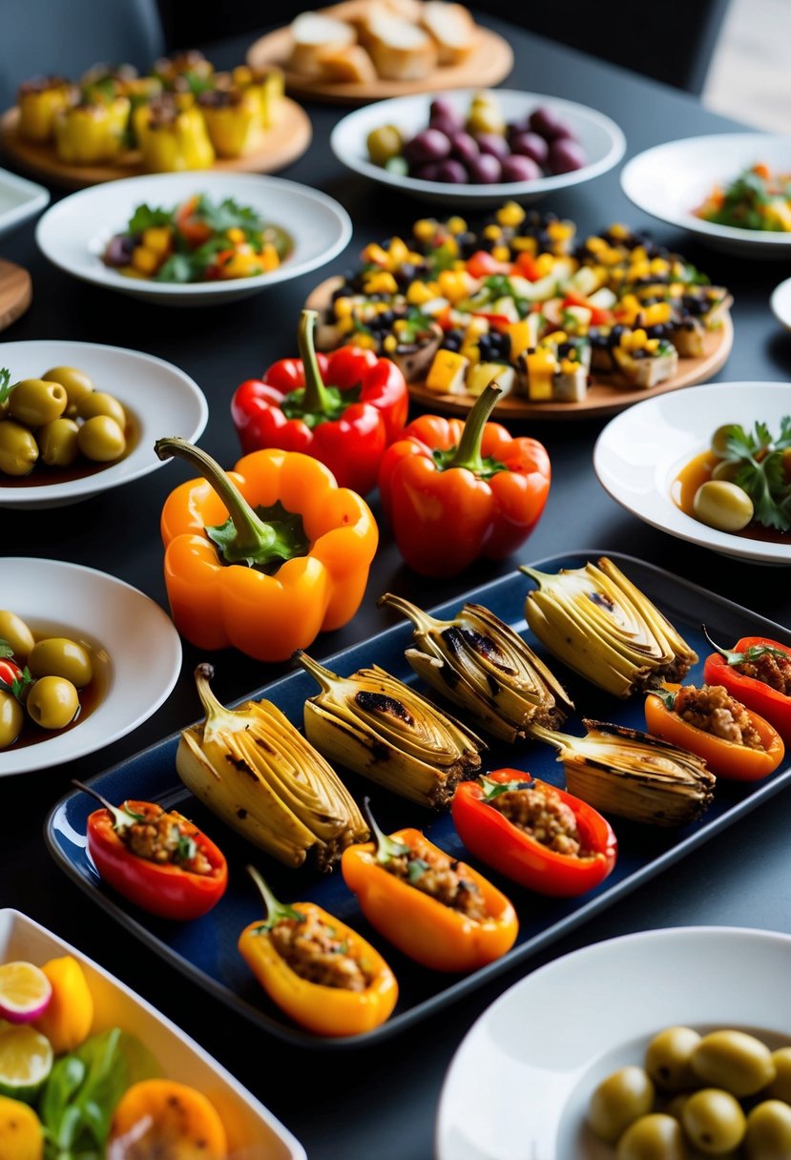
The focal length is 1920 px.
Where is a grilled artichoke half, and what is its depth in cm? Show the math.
Location: (267, 780)
Edge pixels: (195, 678), (343, 848)
Size in the image = √((343 - 195)² + (848 - 678)²) = 225 px
Real size ≈ 9.7 cm
Distance from the camera = focal length × real size / size in the image = 1920 × 9.7 / 225 = 82.8 cm
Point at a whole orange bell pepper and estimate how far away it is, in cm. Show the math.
Location: (263, 551)
Edge pixels: (163, 509), (364, 592)
Size in the image = √((364 - 163)² + (592 - 509)²) = 217 px
Real size ≈ 10.6 cm
Distance from the camera = focal length × real size / size in the image = 1920 × 10.6 / 217 = 93.8 cm
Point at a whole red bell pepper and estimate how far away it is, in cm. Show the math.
Location: (463, 488)
Edge pixels: (396, 540), (537, 440)
Size in the image = √((537 - 396)² + (540 - 440)²) = 173 px
Real size ≈ 9.0 cm
Distance from the camera = focal length × real size / size in the image = 1920 × 9.0 / 173 = 99.9 cm
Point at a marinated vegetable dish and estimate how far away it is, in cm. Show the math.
Location: (197, 242)
Edge pixels: (107, 245), (290, 240)
Size in the image = √((290 - 107)² + (245 - 240)²) = 183 px
Real size ≈ 11.7 cm
Distance from the camera = focal length × real size / size in the image = 1920 × 11.7 / 183 = 122.8 cm
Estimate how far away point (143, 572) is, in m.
1.007
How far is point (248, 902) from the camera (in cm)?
81.5
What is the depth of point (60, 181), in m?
1.391
